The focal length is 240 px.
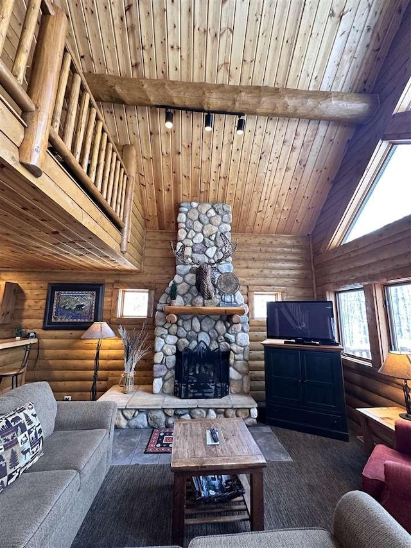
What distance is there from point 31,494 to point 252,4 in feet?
15.7

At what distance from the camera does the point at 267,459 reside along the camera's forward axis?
2695mm

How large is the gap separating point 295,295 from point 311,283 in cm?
43

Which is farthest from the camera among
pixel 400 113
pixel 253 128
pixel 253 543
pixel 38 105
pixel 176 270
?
pixel 176 270

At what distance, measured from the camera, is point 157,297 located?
4.77m

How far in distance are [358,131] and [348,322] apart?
2.97m

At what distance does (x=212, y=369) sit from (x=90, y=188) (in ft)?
10.3

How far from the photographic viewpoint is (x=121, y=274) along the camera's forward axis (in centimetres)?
475

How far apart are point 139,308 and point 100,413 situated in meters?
2.47

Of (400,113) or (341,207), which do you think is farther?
(341,207)

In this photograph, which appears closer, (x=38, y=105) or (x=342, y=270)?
(x=38, y=105)

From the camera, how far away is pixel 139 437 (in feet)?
10.4

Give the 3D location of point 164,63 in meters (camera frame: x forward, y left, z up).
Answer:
(3.09, 0.53, 2.71)

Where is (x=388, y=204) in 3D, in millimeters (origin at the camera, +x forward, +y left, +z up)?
(3197, -2449, 926)

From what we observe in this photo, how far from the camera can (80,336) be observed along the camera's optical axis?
14.8 ft

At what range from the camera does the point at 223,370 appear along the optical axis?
3936 millimetres

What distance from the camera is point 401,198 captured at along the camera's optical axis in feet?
9.68

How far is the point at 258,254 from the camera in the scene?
5016 millimetres

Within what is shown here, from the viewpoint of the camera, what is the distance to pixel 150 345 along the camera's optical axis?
4.52m

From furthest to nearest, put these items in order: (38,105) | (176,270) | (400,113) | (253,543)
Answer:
(176,270)
(400,113)
(38,105)
(253,543)

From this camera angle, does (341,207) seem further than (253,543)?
Yes

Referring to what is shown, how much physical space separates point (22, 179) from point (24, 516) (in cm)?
193

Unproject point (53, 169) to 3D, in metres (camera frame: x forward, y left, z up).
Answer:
(1.78, 1.13, 0.77)
